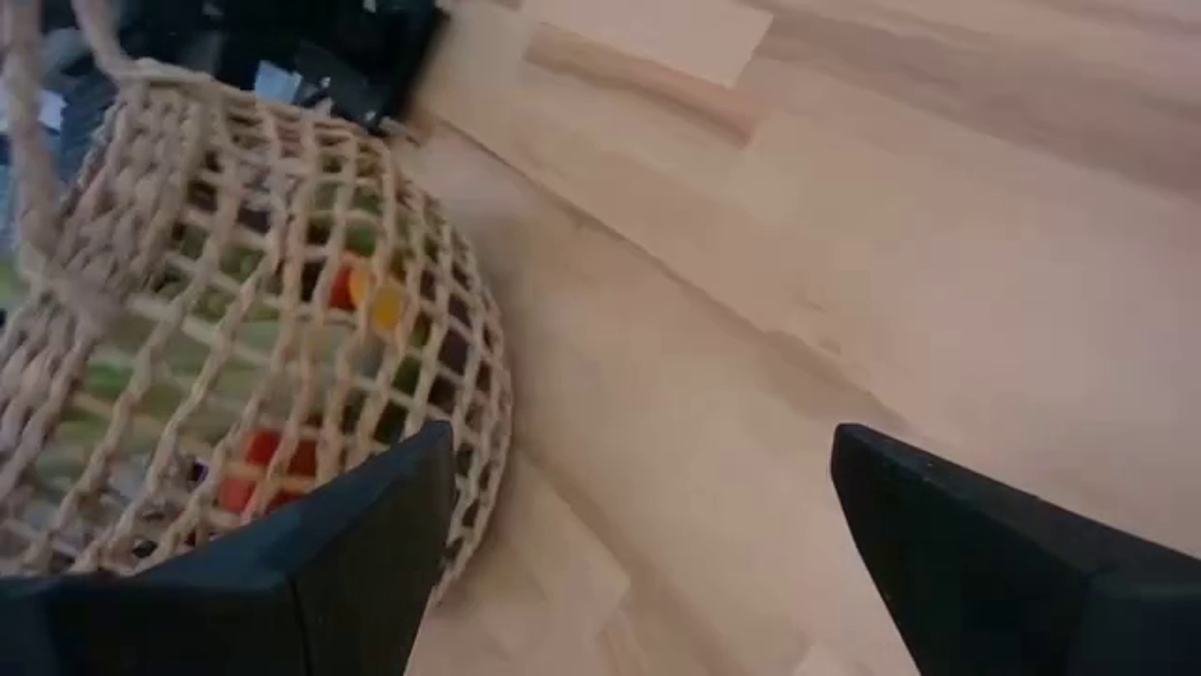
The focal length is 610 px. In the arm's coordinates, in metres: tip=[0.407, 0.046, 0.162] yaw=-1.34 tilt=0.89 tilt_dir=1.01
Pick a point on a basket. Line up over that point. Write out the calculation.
Basket: at (228, 320)
Going straight down, the gripper lands at: (907, 465)
Error right in the picture ≈ -0.209 m
Error up in the picture ≈ 0.058 m
Picture right, in the arm's axes = (cos(yaw), sin(yaw)) = (cos(-1.34), sin(-1.34)) = (0.229, -0.973)
Picture up, in the arm's axes = (-sin(yaw), cos(yaw)) = (0.973, 0.229)
Move = error right × picture right + error up × picture up = -0.209 × (0.229, -0.973) + 0.058 × (0.973, 0.229) = (0.009, 0.217) m
Target = tip + move = (0.407, 0.046) + (0.009, 0.217) = (0.416, 0.263) m
Distance to move = √(0.009² + 0.217²) = 0.217 m
Lined up before the move (within 0.02 m)? 0.217 ≥ 0.02, so no
